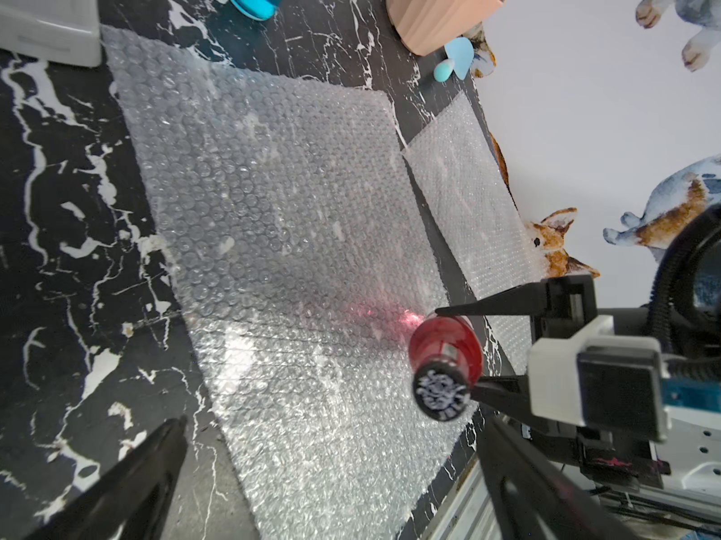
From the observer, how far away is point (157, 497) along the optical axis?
0.078m

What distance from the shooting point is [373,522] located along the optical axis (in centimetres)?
26.3

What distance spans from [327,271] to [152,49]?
201 millimetres

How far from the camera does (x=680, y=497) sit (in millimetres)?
615

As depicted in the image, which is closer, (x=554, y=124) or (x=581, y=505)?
(x=581, y=505)

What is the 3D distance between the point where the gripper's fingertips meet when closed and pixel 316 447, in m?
0.163

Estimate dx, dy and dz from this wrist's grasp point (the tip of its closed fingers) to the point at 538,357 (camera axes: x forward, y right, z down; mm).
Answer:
(44, 85, -13)

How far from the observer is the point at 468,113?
585 mm

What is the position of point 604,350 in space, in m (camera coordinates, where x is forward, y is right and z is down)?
(0.134, 0.099, 0.031)

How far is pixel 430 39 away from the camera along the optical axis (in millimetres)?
444

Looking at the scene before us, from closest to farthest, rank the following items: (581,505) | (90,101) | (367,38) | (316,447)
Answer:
(581,505)
(90,101)
(316,447)
(367,38)

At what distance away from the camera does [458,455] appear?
0.370 metres

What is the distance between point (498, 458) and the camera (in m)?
0.095

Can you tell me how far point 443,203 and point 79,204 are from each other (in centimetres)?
41.0

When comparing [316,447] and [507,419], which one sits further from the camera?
[507,419]

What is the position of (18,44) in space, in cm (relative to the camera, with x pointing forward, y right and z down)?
(14.1, -18.0, -11.1)

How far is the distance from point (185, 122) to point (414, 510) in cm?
37.4

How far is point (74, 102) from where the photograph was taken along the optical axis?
0.160 metres

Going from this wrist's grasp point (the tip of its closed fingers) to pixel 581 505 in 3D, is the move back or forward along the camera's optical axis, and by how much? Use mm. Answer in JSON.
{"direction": "back", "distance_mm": 26}

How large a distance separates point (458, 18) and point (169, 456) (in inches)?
20.47

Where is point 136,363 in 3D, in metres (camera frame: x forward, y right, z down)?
(0.162, -0.127, 0.050)

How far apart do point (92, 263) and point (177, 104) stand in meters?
0.118

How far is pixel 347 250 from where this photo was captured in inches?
11.73

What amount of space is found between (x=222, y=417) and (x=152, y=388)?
0.047 meters

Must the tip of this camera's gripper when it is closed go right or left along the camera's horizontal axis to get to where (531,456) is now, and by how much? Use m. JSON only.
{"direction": "right", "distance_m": 0.052}

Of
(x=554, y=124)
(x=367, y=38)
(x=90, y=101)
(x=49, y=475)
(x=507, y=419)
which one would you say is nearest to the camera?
(x=49, y=475)

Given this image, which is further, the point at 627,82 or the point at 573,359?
the point at 627,82
